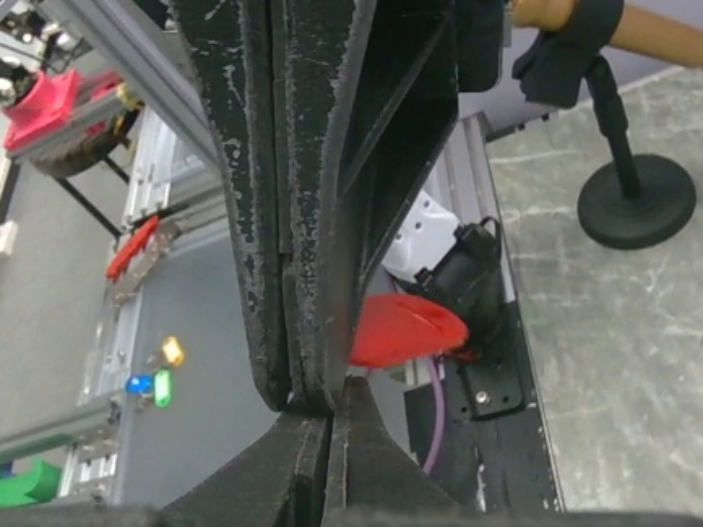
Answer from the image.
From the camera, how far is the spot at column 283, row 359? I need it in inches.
4.6 inches

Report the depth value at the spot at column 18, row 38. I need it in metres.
1.260 metres

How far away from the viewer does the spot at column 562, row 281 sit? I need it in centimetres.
68.8 centimetres

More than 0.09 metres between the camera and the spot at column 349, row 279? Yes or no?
yes

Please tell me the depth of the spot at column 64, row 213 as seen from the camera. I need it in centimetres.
283.4 centimetres

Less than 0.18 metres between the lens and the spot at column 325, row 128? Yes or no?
yes

